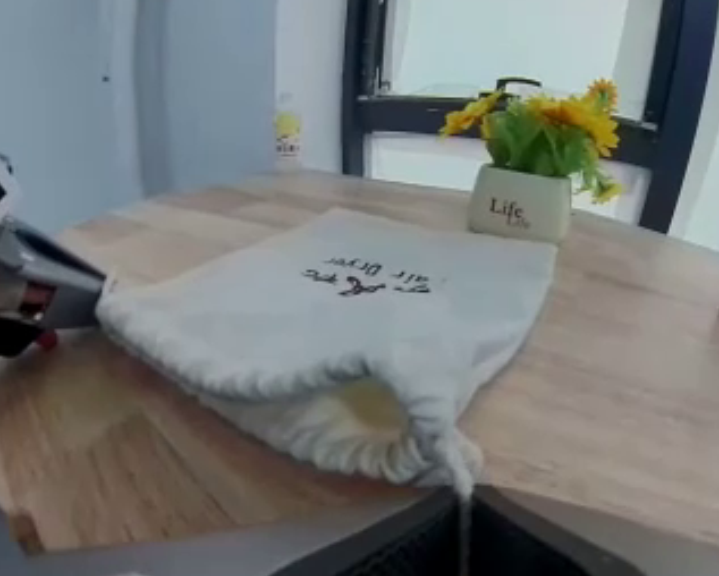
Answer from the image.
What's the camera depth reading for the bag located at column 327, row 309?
0.197 m
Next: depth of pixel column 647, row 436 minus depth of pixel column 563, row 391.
-0.036 m
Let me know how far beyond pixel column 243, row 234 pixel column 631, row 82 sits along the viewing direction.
0.183 m
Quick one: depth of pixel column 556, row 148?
0.303 m
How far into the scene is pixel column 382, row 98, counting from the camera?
0.994 m
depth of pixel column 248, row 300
0.215 m
